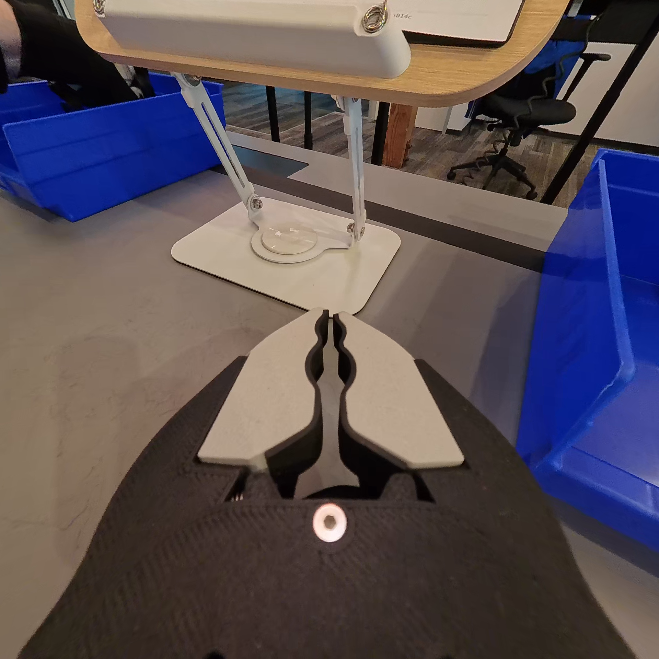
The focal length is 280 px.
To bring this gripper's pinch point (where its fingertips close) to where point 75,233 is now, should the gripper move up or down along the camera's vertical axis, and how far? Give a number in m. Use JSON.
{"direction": "up", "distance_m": 0.106}

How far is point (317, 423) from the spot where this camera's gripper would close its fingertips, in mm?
79

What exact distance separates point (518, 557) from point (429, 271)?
275mm

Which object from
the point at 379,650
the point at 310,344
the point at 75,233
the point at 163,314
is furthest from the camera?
the point at 75,233

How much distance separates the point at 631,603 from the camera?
129mm

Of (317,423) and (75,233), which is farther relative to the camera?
(75,233)

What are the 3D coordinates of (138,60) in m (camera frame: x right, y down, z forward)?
(-0.140, -0.196, 0.202)

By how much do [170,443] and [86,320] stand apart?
0.24m

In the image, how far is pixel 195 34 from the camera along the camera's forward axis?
0.544 feet

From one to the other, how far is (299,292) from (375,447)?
20.9 centimetres

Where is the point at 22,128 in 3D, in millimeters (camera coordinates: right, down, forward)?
(-301, -197, 271)

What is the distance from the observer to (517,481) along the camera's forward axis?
0.200 feet

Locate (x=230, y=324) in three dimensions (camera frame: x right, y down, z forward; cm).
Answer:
(-8.5, -0.5, 23.9)

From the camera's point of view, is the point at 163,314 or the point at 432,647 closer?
the point at 432,647

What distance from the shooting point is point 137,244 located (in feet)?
1.03

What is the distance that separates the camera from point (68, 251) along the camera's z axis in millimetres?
303

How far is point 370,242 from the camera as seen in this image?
32.0cm

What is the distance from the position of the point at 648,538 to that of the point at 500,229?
32.9cm

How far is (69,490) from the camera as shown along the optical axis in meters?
0.15

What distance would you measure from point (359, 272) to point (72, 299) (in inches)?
10.62

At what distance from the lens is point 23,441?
0.560ft

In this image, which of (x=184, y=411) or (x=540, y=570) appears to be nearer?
(x=540, y=570)

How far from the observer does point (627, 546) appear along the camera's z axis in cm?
14.3

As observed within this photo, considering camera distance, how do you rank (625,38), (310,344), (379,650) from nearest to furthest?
1. (379,650)
2. (310,344)
3. (625,38)

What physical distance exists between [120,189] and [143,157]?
0.05m

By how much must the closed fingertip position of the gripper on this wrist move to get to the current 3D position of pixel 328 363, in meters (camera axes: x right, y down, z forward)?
(-0.002, 0.034, 0.069)

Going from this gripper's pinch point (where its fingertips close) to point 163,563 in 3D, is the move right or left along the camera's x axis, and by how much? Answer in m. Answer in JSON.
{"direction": "left", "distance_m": 0.028}
